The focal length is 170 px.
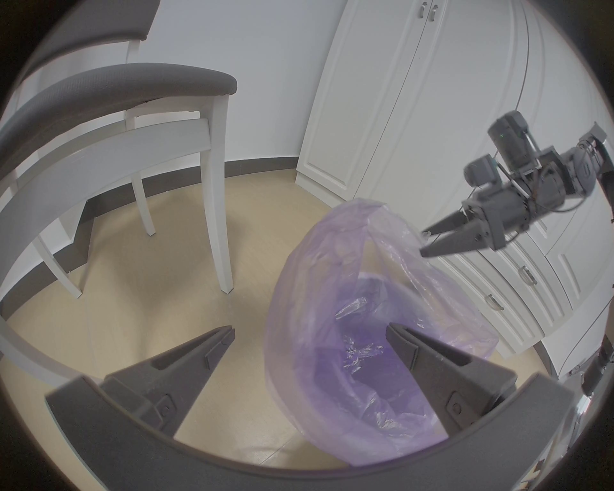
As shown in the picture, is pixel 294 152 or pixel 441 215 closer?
pixel 441 215

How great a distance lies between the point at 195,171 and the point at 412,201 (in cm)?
98.7

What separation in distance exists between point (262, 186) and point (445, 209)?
0.86 metres

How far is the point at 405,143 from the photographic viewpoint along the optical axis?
498 mm

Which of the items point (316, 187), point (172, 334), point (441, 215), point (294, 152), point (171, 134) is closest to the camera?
point (171, 134)

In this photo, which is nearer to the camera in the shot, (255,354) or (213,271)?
(255,354)

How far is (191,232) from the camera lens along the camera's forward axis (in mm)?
506

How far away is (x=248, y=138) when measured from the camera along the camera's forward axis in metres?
0.77

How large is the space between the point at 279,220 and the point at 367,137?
51.0 cm

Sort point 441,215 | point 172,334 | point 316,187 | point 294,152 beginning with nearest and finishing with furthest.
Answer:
point 172,334
point 441,215
point 316,187
point 294,152

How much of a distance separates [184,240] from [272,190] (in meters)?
0.52

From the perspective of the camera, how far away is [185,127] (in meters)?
0.12

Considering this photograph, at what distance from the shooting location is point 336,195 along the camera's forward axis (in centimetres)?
82.0

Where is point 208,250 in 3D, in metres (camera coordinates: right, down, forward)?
(-0.310, 0.009, 0.479)

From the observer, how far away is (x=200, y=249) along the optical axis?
470 mm

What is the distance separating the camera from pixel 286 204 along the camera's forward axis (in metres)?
0.78

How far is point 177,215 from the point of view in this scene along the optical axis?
0.54 m

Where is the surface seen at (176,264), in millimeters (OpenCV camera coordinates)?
(-383, 50, 409)

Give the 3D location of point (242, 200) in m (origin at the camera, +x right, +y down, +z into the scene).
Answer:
(-0.291, -0.215, 0.716)

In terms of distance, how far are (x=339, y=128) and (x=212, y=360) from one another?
853mm

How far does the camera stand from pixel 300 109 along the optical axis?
2.751 ft

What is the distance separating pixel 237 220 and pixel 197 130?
499 millimetres

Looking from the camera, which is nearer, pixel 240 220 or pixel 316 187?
pixel 240 220
